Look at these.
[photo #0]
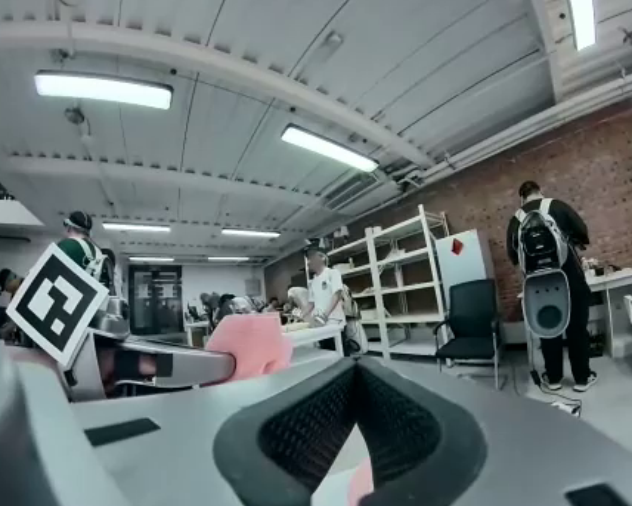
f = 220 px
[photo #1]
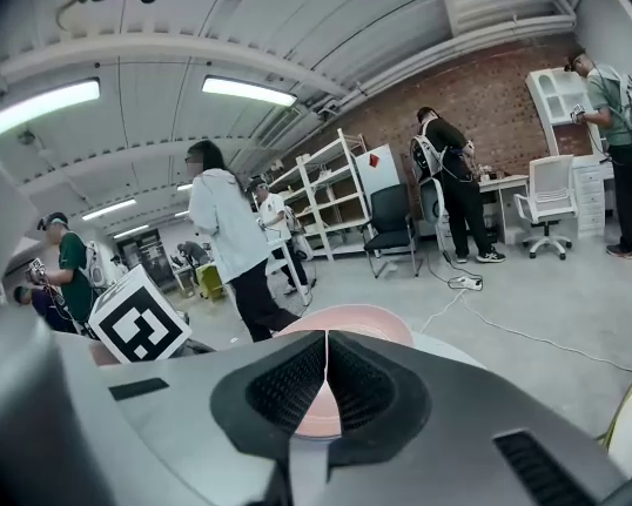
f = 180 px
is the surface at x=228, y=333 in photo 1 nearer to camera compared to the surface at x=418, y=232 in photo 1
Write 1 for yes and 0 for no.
1
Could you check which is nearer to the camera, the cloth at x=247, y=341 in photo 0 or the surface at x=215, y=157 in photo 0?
the cloth at x=247, y=341 in photo 0
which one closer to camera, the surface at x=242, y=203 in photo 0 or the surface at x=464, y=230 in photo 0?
the surface at x=464, y=230 in photo 0
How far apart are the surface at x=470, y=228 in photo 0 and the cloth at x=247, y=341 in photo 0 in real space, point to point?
roughly 9.9 feet
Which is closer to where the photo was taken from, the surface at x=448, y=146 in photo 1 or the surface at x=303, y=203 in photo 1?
the surface at x=448, y=146 in photo 1
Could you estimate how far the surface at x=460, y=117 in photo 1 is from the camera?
roughly 4.9 feet
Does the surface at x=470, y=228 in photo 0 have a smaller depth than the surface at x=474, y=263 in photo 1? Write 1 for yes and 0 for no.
0
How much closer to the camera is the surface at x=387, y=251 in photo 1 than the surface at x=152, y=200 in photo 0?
3.5 feet
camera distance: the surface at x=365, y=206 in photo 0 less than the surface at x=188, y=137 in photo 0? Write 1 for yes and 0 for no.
0
